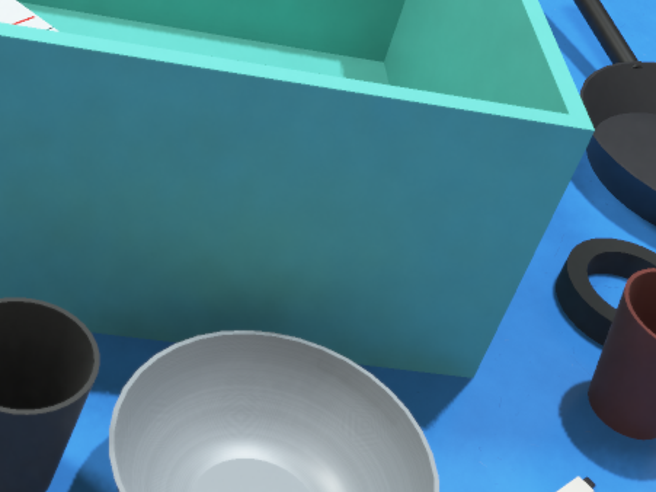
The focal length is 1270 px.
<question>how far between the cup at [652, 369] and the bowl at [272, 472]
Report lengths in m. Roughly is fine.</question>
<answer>0.26</answer>
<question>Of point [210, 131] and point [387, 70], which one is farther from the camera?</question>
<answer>point [387, 70]</answer>
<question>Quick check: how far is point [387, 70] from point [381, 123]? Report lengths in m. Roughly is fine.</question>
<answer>0.43</answer>
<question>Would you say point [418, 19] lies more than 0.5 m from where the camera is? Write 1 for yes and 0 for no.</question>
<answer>1</answer>
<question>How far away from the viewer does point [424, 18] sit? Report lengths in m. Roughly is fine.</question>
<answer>1.08</answer>
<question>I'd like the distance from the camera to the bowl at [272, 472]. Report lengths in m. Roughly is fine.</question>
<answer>0.79</answer>
